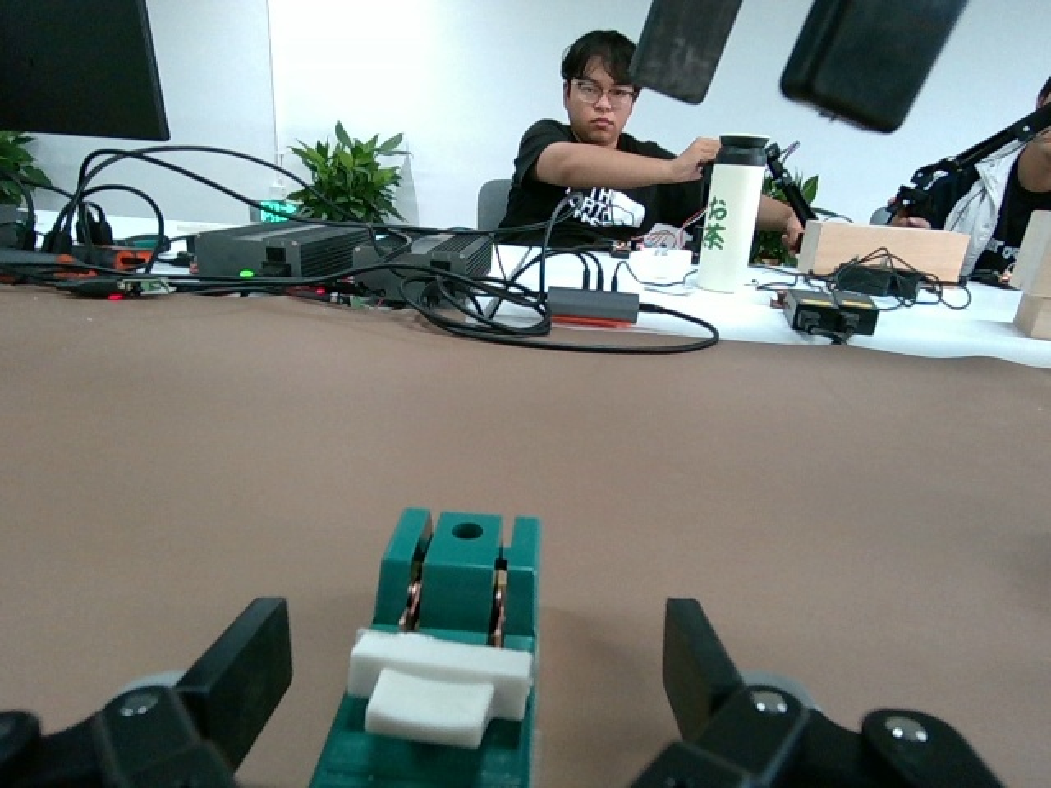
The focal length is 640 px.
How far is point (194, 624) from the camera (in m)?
0.21
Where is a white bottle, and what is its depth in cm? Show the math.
Pixel: (734, 189)
Edges: (706, 208), (756, 216)
Span in pixels = sqrt((756 - 706)**2 + (216 - 208)**2) = 51 px
Actual span ~ 7.1 cm
Distance from the camera = focal length * actual span / span in pixels = 640 * 7.1 / 51 = 89.1 cm
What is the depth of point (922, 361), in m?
0.58
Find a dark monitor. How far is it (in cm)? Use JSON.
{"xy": [78, 64], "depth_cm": 70.4}
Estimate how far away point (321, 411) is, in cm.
38.0
